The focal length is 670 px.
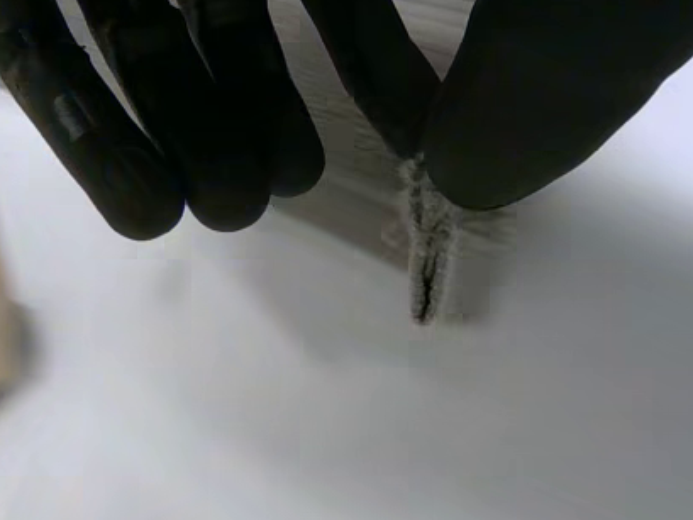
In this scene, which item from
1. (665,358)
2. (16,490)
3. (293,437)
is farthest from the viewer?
(16,490)

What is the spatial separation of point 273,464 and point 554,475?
0.084m

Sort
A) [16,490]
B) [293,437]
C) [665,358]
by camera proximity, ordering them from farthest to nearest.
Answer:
[16,490]
[293,437]
[665,358]

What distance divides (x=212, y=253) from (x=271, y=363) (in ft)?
0.154

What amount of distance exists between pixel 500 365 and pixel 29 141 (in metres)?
0.231

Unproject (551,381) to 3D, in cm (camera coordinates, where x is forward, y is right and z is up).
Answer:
(18.0, 5.4, -3.2)

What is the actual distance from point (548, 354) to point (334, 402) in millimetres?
64

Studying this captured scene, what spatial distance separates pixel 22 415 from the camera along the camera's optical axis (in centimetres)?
25.8

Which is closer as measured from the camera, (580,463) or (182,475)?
(580,463)

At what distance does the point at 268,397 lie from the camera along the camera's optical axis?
214mm

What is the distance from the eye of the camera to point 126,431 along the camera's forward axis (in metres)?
0.236

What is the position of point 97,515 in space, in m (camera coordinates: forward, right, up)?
(0.235, -0.089, -0.092)

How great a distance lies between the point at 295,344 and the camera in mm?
213

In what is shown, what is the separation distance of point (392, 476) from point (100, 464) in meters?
0.112

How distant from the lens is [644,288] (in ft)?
0.578

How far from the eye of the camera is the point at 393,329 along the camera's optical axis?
0.659ft

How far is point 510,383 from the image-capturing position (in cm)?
18.4

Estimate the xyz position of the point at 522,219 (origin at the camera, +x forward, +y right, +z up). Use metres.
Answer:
(0.188, 0.049, 0.011)

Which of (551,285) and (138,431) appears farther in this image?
(138,431)

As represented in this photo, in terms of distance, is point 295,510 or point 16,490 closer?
point 295,510

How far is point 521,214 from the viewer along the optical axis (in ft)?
0.619

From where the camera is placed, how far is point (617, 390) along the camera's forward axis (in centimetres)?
17.5

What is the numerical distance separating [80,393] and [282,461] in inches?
3.61
